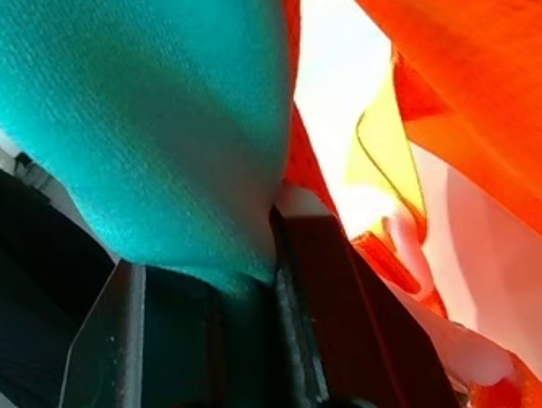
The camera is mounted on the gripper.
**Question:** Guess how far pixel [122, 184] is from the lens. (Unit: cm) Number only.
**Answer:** 6.1

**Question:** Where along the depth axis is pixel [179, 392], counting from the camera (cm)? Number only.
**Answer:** 5.9

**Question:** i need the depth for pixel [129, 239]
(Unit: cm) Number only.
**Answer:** 6.5

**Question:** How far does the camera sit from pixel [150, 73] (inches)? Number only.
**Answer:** 2.3

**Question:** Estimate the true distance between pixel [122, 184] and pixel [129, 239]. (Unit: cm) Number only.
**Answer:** 0.6

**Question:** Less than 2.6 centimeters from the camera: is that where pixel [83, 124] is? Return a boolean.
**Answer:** false

